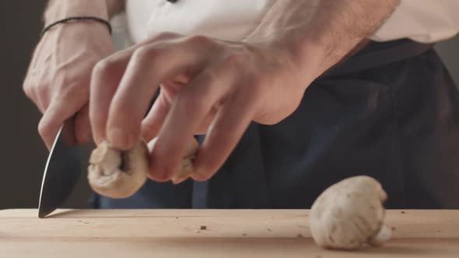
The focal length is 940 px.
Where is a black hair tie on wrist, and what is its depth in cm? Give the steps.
Location: (76, 19)
Edge pixels: (43, 29), (107, 21)
Size in the image = √((107 - 43)² + (29 - 21)²) = 64 px
Actual size ≈ 6.1 cm
Depth = focal length × actual size / size in the image = 940 × 6.1 / 64 = 89.6 cm
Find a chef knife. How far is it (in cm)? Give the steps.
Location: (60, 171)
Edge pixels: (45, 216), (72, 119)
Size in the image = √((72 - 45)² + (216 - 119)²) = 101 px
Actual size ≈ 8.7 cm
Depth = focal length × actual size / size in the image = 940 × 8.7 / 101 = 81.0 cm
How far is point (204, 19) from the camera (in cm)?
87.1
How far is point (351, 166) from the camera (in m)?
0.903
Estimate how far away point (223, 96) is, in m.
0.625
